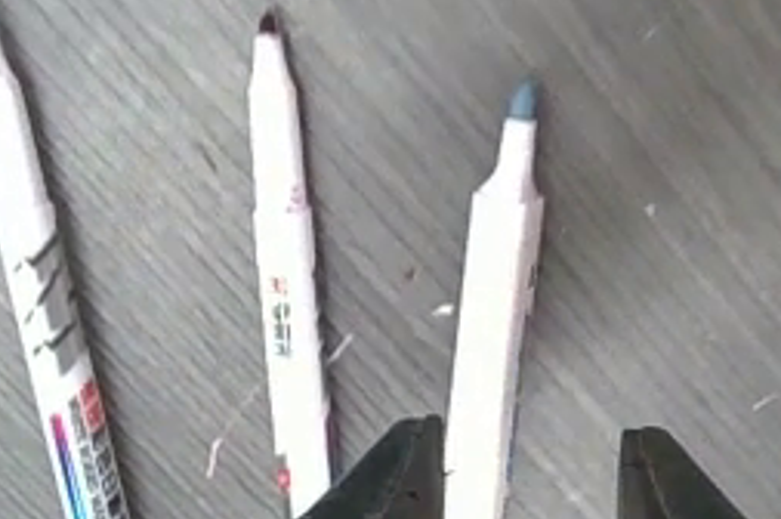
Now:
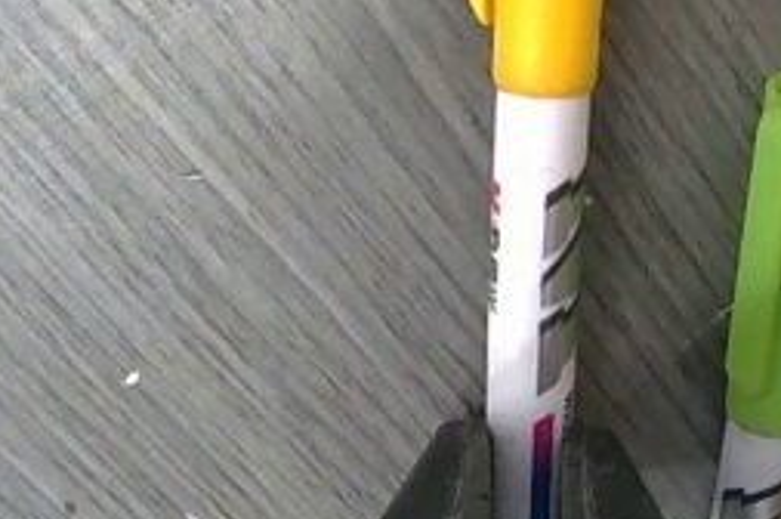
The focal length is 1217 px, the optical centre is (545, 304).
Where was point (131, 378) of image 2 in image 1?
out of view
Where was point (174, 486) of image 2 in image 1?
out of view
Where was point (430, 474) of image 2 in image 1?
on the gripper
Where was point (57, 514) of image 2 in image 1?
out of view
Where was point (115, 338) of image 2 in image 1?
out of view
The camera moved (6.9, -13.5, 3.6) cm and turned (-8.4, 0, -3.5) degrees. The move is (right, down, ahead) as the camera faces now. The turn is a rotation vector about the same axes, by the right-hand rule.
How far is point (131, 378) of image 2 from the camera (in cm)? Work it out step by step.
In image 1: out of view, so can't triangulate
Estimated depth ≈ 14.6 cm
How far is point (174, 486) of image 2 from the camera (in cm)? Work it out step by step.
In image 1: out of view, so can't triangulate
Estimated depth ≈ 15.2 cm
